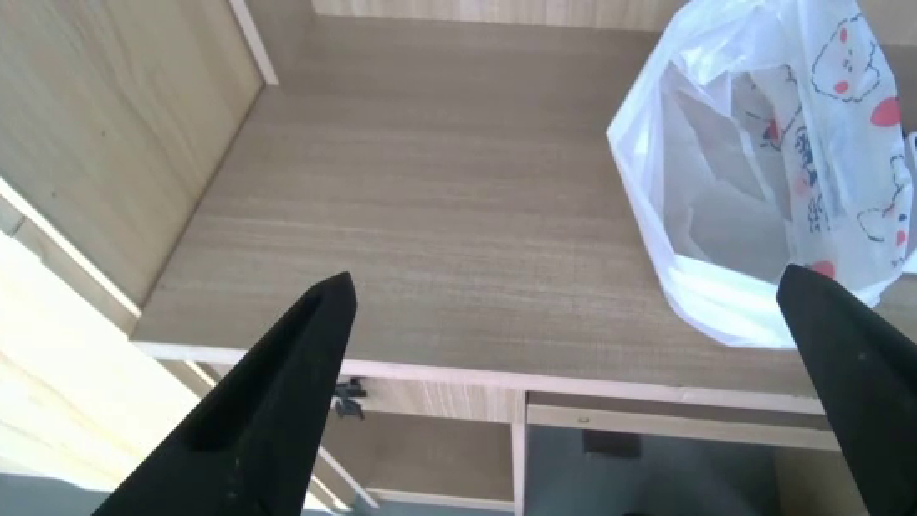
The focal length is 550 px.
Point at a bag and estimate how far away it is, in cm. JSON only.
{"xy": [765, 151], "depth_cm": 53.1}
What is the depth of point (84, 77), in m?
0.367
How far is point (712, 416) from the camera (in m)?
0.491
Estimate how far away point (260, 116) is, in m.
0.560
